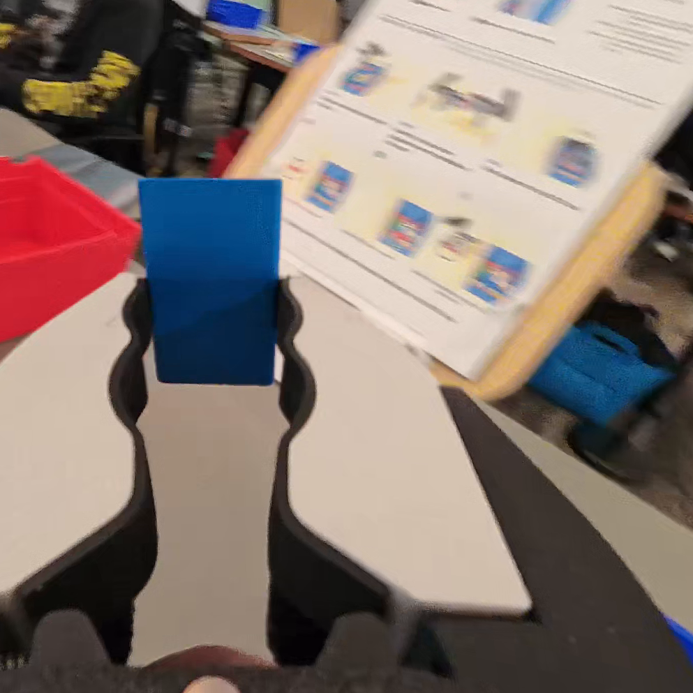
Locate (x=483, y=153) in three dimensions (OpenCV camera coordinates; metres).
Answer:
(0.103, -0.165, 0.510)

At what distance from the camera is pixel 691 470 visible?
2175 millimetres

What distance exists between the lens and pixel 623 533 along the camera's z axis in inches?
24.33

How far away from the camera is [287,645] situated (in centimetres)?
37.9

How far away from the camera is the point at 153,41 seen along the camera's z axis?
1.23 metres

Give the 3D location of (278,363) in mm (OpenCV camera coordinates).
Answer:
(-77, 16, 552)

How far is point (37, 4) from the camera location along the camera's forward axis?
114.7cm

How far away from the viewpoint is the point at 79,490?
68 millimetres

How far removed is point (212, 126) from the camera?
366.8 centimetres

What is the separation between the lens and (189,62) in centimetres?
176.2

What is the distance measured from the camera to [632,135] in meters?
0.48
